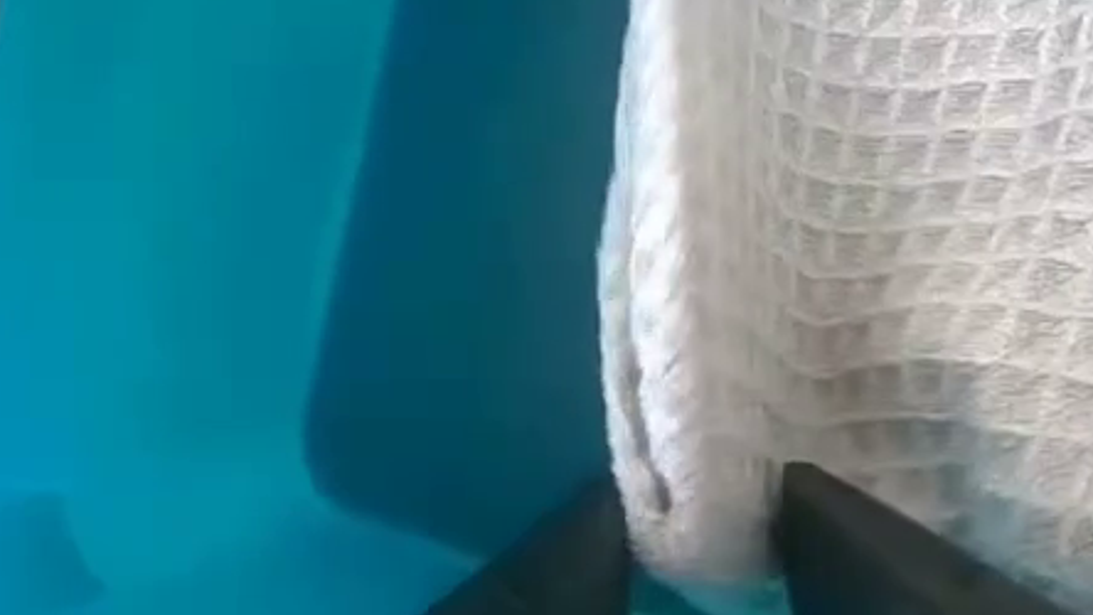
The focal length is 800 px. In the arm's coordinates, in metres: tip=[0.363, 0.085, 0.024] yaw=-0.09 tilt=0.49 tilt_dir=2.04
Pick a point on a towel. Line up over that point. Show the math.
Towel: at (697, 510)
Where the gripper would land: (712, 490)
Offset right in the picture ~ 0.001 m
Offset up in the picture ~ -0.001 m
Picture right, in the arm's axes = (cos(yaw), sin(yaw)) = (cos(-0.09), sin(-0.09)) = (0.996, -0.090)
Picture up, in the arm's axes = (-sin(yaw), cos(yaw)) = (0.090, 0.996)
Move = offset right * picture right + offset up * picture up = 0.001 * (0.996, -0.090) + (-0.001) * (0.090, 0.996) = (0.001, -0.001) m
New position = tip + move = (0.363, 0.085) + (0.001, -0.001) = (0.364, 0.084) m
Distance to move = sqrt(0.001**2 + (-0.001)**2) = 0.001 m
Already lined up (within 0.02 m)? 0.001 < 0.02, so yes
